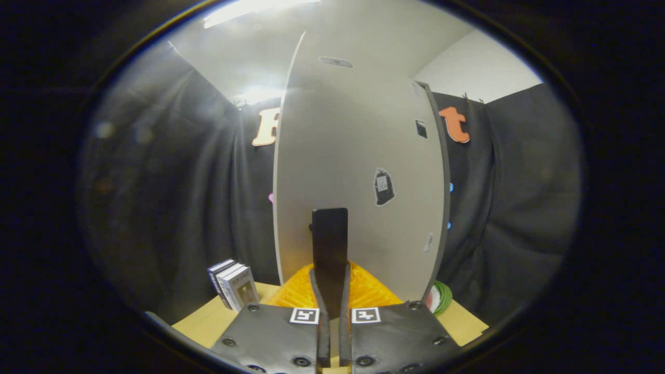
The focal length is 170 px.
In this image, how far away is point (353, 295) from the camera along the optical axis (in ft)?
0.27

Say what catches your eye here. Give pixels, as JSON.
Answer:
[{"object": "flat black handle", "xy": [330, 244]}, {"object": "shoe cabinet door", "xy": [358, 171]}, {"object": "light wooden tabletop", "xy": [202, 319]}]

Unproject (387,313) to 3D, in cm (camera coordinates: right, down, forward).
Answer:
(2.3, 6.2, 5.6)

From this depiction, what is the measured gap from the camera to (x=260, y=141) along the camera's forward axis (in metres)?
0.43

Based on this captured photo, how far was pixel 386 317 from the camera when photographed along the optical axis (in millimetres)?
53

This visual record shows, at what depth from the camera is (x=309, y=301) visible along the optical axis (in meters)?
0.08

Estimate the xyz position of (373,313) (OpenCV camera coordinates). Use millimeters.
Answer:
(17, 63, 58)

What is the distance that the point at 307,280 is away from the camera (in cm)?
9.9

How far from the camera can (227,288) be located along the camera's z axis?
15.3cm

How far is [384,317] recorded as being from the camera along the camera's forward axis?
5.3 cm

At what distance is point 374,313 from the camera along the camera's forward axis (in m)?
0.06
